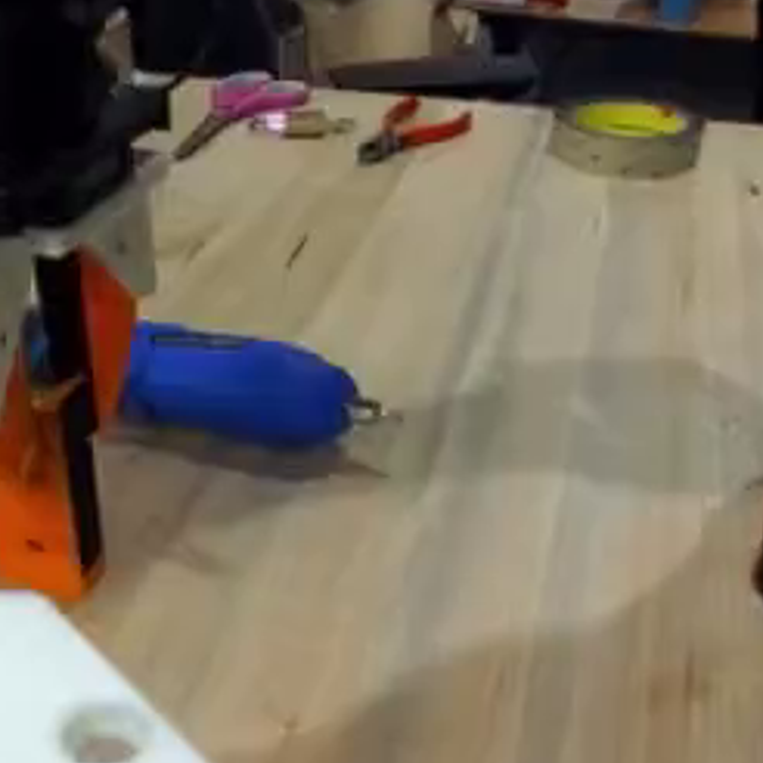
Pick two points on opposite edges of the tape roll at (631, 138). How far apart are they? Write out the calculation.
Actual size ≈ 9.9 cm
Edge pixels: (553, 139), (699, 139)
Size in pixels = 699 - 553 = 146 px
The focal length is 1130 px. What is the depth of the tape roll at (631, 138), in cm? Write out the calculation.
Depth = focal length · actual size / size in pixels = 1130 · 9.9 / 146 = 76.6 cm
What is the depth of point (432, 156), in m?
0.84
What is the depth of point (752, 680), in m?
0.39
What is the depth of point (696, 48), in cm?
206.2
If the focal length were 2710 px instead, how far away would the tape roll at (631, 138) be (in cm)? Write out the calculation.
Depth = focal length · actual size / size in pixels = 2710 · 9.9 / 146 = 183.8 cm
